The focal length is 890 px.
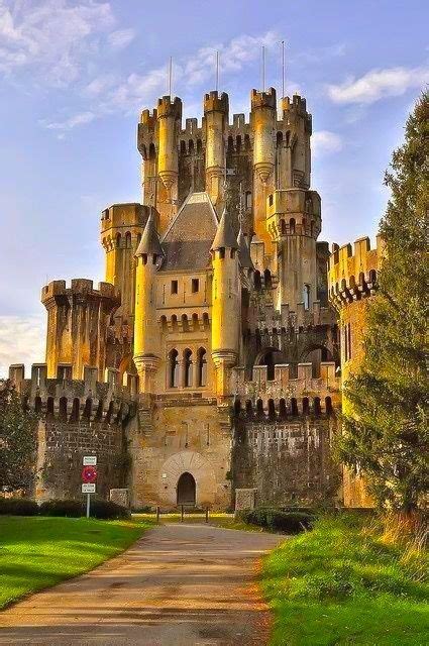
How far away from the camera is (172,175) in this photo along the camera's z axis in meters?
78.8

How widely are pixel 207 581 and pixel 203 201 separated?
45397mm

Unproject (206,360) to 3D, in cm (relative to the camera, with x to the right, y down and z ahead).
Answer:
(-51, 238, 5584)

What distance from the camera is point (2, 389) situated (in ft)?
148

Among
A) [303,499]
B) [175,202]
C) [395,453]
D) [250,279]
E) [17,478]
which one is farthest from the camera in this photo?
[175,202]

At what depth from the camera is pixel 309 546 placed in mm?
23562

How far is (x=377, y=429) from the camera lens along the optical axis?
30.6 m

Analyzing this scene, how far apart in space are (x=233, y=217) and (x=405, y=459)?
48.6 m

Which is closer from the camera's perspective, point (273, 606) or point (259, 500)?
point (273, 606)

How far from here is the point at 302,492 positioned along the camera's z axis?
4978 cm

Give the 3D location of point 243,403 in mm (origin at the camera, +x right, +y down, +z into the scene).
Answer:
(1722, 4721, 52219)

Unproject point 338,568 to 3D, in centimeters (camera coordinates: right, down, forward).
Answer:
(269, 532, 1920)

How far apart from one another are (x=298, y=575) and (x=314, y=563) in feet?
2.60

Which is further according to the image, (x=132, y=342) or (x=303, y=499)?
(x=132, y=342)

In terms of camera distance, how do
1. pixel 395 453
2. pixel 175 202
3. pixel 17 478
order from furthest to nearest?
pixel 175 202 > pixel 17 478 > pixel 395 453

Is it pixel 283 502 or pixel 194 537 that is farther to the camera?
pixel 283 502

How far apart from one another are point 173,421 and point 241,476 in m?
5.40

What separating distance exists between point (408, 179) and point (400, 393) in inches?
324

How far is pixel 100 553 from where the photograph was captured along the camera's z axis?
25922mm

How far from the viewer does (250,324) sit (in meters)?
58.9

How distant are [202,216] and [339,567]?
44340 mm

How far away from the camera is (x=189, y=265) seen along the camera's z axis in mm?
57312

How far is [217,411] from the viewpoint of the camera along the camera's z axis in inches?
2072
